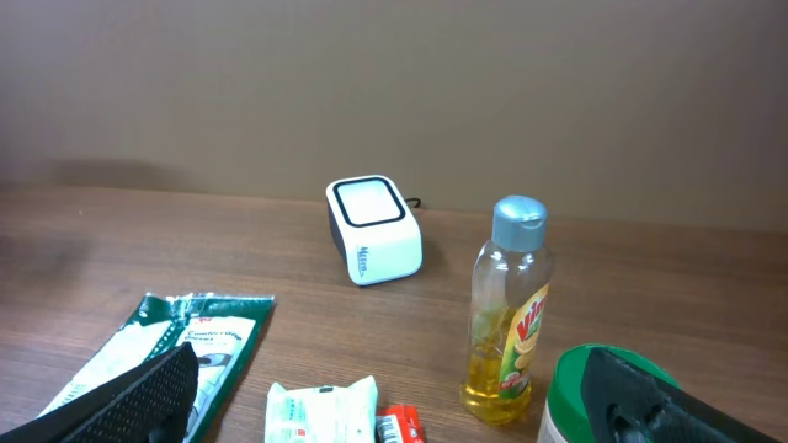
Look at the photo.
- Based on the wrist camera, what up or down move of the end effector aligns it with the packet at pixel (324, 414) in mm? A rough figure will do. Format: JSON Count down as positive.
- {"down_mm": 161}
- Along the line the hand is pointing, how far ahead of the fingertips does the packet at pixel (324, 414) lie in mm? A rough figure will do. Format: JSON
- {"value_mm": 119}
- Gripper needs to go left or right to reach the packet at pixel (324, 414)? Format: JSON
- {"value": "left"}
